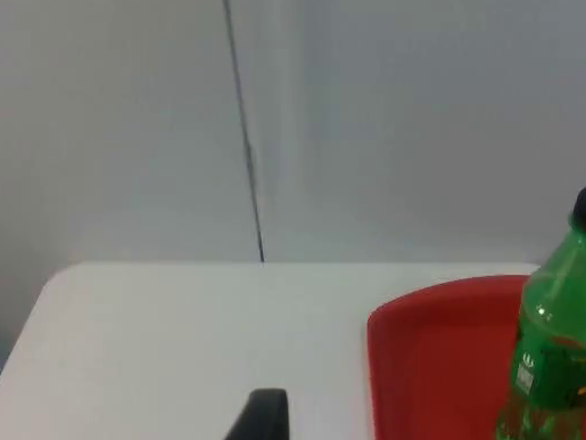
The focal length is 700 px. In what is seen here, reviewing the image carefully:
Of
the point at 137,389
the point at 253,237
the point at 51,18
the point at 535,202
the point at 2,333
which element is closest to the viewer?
the point at 51,18

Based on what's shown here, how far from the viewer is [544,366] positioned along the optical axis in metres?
0.411

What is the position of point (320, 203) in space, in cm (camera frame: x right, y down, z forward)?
(2.5, -1.5, 63.7)

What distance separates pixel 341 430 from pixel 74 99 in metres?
0.342

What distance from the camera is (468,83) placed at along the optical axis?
550 millimetres

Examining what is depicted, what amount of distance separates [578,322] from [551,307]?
0.054 ft

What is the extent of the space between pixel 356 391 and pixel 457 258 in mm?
187

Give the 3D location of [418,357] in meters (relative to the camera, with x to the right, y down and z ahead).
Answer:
(0.107, 0.117, 0.589)

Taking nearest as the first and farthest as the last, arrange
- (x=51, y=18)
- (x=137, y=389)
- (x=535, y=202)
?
(x=51, y=18)
(x=137, y=389)
(x=535, y=202)

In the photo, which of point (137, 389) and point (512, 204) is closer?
point (137, 389)

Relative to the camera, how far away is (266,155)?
0.606 meters

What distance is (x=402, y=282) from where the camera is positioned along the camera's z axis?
0.663 metres

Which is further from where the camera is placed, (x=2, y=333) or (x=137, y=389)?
(x=2, y=333)

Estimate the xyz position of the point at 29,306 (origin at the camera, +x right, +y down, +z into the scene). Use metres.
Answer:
(-0.280, 0.092, 0.750)

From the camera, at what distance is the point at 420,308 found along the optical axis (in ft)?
2.009

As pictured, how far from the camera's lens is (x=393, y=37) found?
52.7 centimetres

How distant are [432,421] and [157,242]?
0.311 meters

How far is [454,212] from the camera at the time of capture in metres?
0.638

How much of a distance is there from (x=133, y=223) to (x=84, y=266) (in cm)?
8.0

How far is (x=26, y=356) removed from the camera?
0.613m

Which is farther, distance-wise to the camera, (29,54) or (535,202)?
(535,202)

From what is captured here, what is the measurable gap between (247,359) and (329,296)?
10.3 centimetres

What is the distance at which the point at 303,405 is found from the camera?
557 mm
